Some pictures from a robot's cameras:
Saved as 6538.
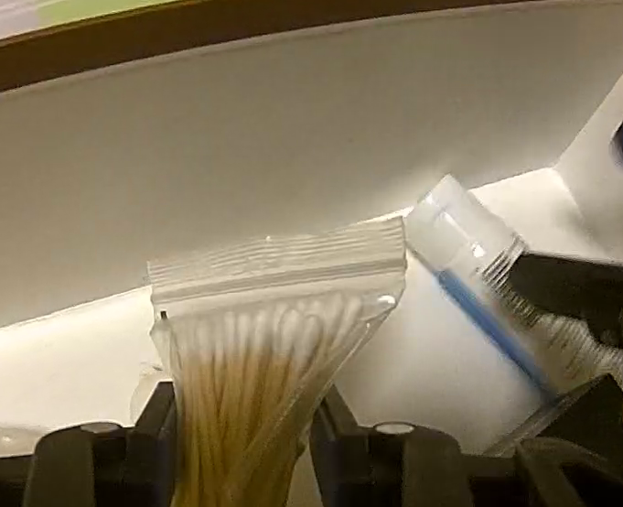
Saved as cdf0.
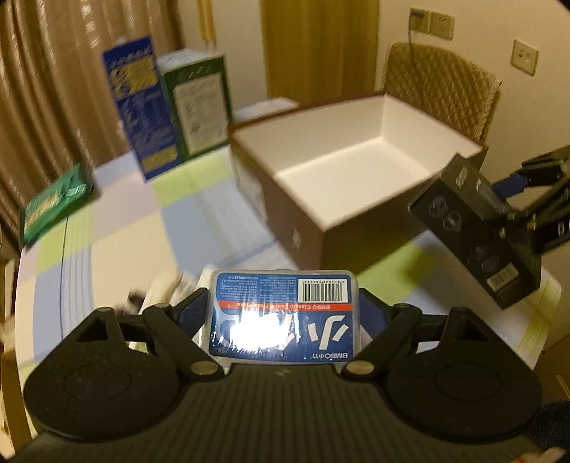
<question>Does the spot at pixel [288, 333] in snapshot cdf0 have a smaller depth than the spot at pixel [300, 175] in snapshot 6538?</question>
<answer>Yes</answer>
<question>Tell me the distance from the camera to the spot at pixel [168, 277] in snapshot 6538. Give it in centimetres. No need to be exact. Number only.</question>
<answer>15</answer>
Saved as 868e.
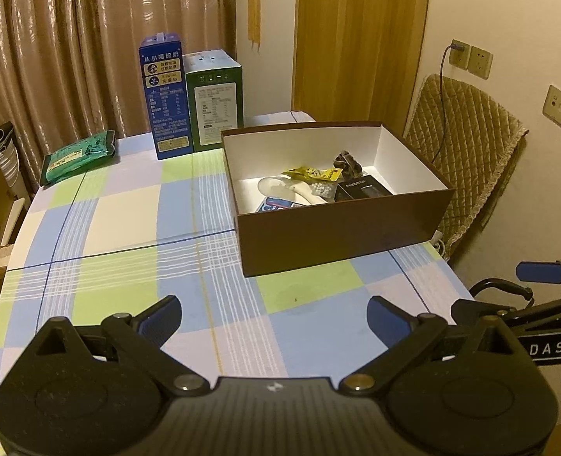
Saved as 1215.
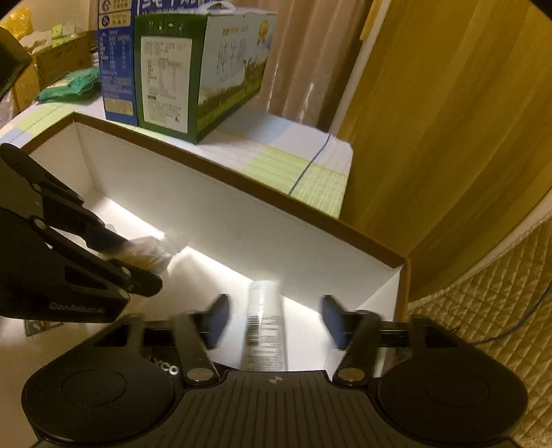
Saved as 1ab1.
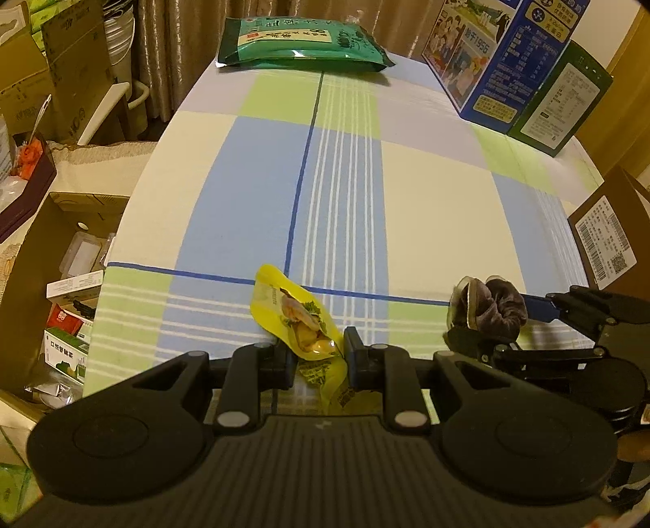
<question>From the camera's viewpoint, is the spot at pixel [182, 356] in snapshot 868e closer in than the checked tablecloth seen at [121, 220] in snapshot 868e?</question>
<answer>Yes</answer>
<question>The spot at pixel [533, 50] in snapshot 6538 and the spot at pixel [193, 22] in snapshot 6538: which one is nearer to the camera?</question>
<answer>spot at pixel [193, 22] in snapshot 6538</answer>
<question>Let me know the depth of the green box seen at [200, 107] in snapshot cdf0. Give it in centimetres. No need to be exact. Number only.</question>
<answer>46</answer>
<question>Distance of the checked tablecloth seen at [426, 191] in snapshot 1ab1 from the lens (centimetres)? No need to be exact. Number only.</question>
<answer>27</answer>
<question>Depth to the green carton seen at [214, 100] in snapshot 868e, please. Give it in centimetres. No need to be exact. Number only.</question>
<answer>60</answer>
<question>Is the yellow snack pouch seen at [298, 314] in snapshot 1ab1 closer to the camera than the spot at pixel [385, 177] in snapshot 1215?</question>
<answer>Yes</answer>
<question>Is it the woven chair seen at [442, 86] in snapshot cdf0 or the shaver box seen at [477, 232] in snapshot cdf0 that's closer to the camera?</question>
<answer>shaver box</answer>
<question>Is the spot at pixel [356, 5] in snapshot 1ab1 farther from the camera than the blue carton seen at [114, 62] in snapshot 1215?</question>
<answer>Yes</answer>
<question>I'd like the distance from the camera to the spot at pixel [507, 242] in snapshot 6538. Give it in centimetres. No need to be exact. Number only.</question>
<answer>23</answer>
